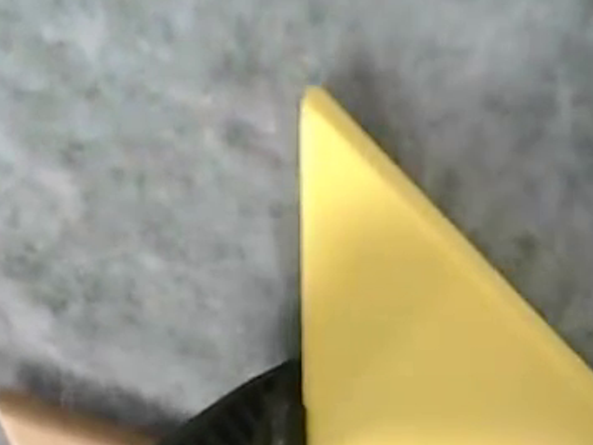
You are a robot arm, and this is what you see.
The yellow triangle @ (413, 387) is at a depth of 11 cm.
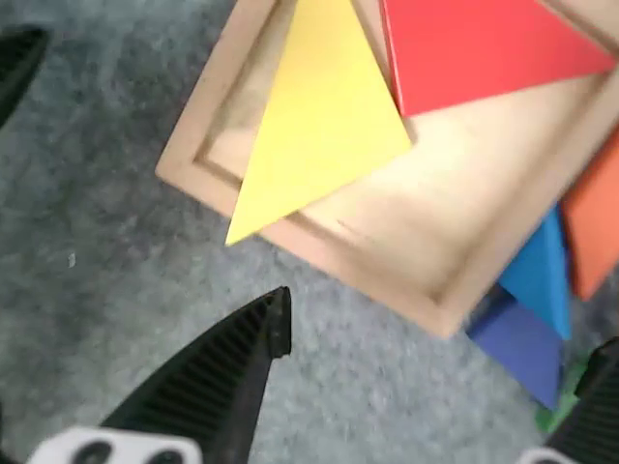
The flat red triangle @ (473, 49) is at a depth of 14 cm.
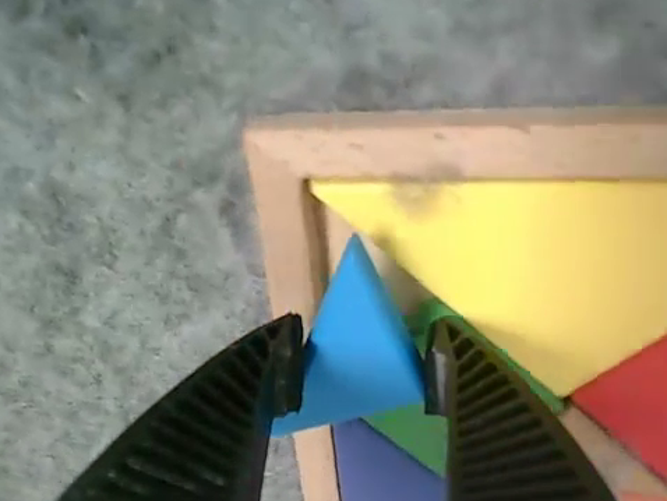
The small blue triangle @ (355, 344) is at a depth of 12 cm.
